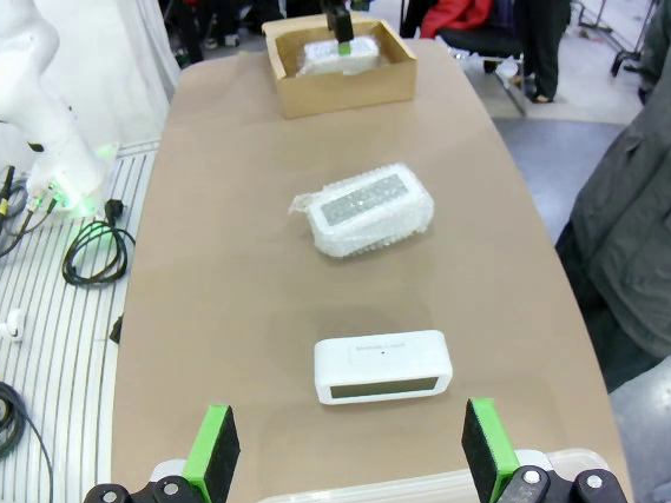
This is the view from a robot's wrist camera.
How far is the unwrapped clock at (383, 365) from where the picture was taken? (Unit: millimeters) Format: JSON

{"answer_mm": 405}

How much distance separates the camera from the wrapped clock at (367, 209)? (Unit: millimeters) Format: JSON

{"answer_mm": 518}

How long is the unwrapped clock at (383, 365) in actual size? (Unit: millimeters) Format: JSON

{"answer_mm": 131}

